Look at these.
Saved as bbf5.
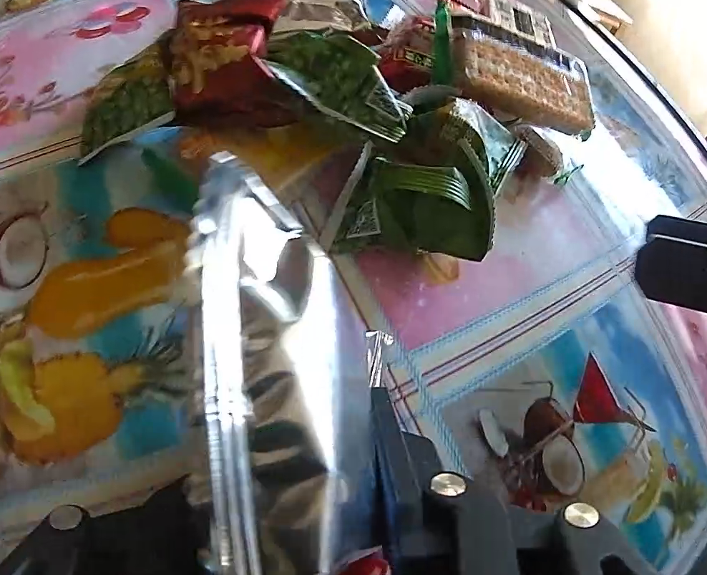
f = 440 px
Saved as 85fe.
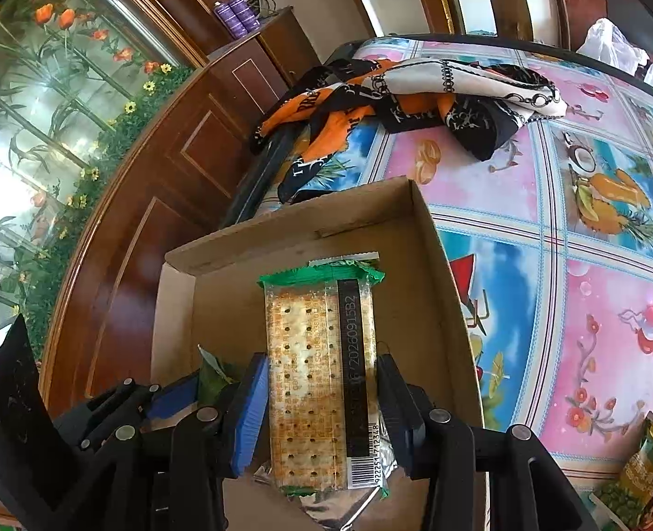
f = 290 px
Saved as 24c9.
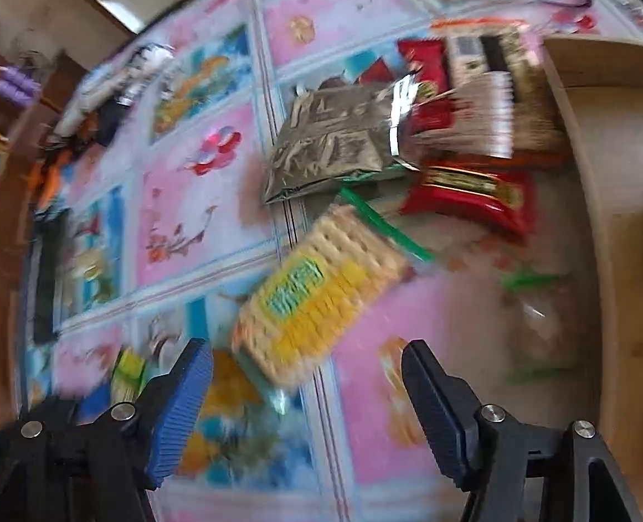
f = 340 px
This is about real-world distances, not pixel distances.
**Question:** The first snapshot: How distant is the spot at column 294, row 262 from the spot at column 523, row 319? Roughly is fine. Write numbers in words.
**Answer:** Eleven centimetres.

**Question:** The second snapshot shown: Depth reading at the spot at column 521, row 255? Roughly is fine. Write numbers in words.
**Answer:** Sixteen centimetres.

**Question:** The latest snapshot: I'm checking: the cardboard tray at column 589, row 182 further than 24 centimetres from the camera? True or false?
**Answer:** False.

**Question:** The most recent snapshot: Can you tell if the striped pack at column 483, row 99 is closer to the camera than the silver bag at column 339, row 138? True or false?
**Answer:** True.

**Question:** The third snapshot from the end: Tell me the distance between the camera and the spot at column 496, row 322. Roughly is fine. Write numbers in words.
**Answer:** Sixteen centimetres.

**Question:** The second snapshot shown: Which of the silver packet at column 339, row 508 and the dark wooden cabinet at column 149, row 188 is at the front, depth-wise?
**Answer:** The silver packet.

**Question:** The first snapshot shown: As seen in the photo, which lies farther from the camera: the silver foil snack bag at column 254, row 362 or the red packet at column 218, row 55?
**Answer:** The red packet.

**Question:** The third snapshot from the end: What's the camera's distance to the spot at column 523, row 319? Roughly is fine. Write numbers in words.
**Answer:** Seventeen centimetres.

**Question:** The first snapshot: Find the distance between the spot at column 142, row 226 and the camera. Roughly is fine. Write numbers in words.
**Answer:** Fourteen centimetres.

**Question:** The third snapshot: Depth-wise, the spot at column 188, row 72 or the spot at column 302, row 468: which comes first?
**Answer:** The spot at column 302, row 468.

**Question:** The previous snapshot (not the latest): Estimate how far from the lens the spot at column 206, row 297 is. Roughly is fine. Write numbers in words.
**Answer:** Twenty-two centimetres.

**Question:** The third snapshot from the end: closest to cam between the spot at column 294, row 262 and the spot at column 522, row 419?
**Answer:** The spot at column 294, row 262.

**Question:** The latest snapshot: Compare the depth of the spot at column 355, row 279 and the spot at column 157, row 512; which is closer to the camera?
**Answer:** The spot at column 355, row 279.

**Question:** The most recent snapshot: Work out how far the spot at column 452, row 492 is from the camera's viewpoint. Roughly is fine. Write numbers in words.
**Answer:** Thirteen centimetres.

